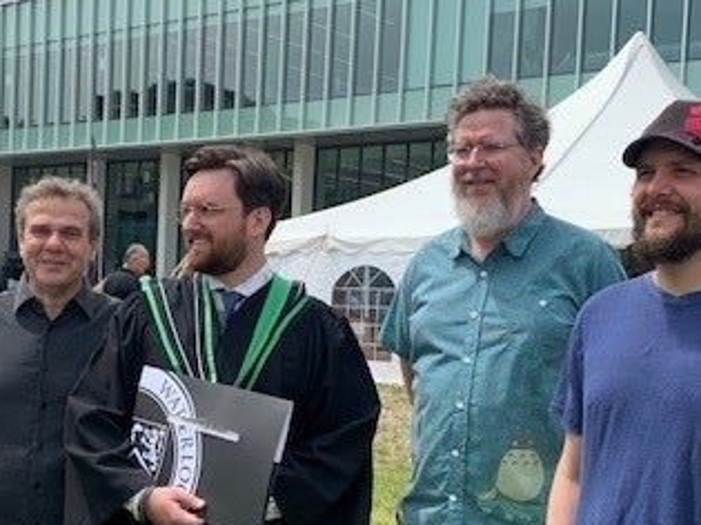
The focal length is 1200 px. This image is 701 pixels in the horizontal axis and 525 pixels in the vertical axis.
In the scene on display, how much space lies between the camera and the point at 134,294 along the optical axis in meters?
3.01

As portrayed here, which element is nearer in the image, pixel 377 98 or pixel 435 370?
pixel 435 370

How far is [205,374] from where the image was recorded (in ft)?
9.31

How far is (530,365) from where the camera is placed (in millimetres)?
3194

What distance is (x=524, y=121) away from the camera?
3302mm

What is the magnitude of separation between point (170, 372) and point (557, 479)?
925mm

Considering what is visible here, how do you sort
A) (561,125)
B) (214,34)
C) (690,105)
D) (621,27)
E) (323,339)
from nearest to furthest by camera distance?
(690,105) → (323,339) → (561,125) → (621,27) → (214,34)

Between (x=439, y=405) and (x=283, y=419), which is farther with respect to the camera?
(x=439, y=405)

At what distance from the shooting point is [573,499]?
2640mm

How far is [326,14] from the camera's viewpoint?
35031mm

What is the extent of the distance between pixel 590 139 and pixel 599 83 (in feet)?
5.59

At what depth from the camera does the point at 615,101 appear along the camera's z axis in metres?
15.9

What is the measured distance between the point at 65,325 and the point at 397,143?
32.1 metres

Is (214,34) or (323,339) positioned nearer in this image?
(323,339)

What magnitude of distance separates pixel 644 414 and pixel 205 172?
45.8 inches

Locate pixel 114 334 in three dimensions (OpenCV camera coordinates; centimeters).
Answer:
(-59, 18, 295)

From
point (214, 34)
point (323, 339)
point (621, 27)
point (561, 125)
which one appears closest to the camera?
point (323, 339)

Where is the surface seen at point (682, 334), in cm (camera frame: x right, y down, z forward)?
(64, 14, 237)

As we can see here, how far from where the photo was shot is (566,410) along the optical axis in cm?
265

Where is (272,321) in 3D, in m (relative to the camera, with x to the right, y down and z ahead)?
(-0.19, 0.14, 2.89)

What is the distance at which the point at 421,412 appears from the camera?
3.32m

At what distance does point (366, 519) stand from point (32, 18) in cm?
4367

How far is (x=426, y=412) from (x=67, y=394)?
3.29 feet
